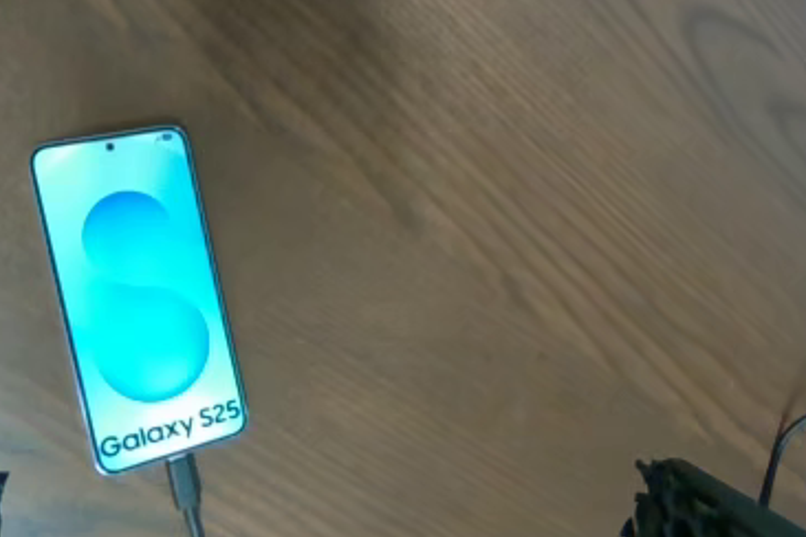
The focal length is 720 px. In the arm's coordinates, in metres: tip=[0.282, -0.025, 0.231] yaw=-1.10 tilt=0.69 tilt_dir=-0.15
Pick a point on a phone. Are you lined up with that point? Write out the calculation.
Phone: at (117, 188)
Going straight down, the gripper lands at: (75, 368)
Offset right in the image ≈ 0.014 m
Offset up in the image ≈ 0.078 m
Image right, in the arm's axes = (cos(yaw), sin(yaw)) = (cos(-1.10), sin(-1.10)) = (0.454, -0.891)
Image up, in the arm's axes = (-sin(yaw), cos(yaw)) = (0.891, 0.454)
Move = offset right × image right + offset up × image up = 0.014 × (0.454, -0.891) + 0.078 × (0.891, 0.454) = (0.076, 0.023) m
Goal = tip + move = (0.282, -0.025) + (0.076, 0.023) = (0.358, -0.002) m
Distance to move = √(0.076² + 0.023²) = 0.079 m
Lined up (within 0.02 m)? 0.079 ≥ 0.02, so no
